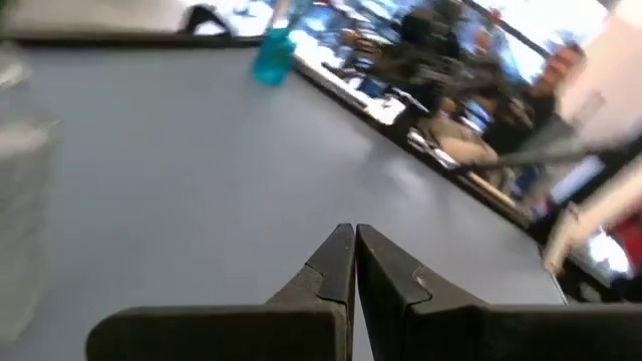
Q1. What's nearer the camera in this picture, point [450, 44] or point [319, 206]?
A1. point [319, 206]

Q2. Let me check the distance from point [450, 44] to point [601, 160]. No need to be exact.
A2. about 15 inches

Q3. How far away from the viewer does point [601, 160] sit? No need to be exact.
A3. about 24 inches

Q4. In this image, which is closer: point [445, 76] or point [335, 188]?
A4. point [335, 188]

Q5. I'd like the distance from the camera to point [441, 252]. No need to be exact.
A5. about 18 inches

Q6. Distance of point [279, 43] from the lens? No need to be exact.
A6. about 22 inches

